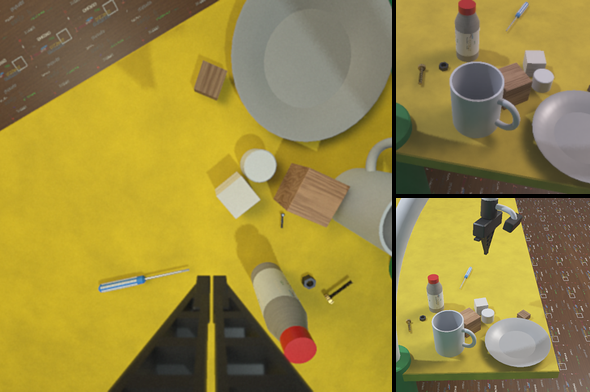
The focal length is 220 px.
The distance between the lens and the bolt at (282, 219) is 27.5 centimetres.
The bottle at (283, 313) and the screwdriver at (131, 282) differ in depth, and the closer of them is the bottle.
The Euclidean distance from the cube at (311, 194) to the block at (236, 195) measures 7.7 centimetres.
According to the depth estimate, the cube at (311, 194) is 22.0 centimetres from the camera.
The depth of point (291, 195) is 23.0 centimetres.
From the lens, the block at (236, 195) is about 23.9 centimetres away.
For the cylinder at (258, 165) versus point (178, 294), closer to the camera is the cylinder at (258, 165).
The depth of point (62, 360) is 34.7 centimetres.
